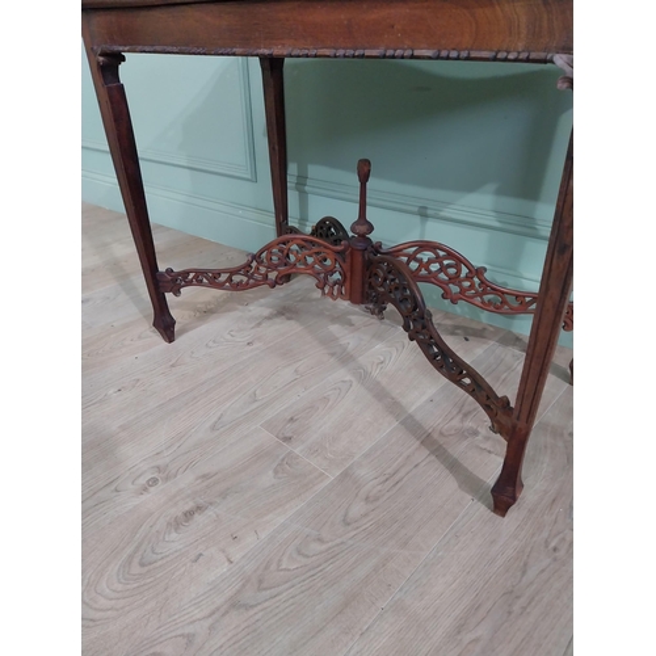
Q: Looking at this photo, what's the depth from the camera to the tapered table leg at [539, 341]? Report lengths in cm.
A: 99.0 cm
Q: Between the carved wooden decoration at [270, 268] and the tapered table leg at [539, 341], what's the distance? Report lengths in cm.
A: 55.5 cm
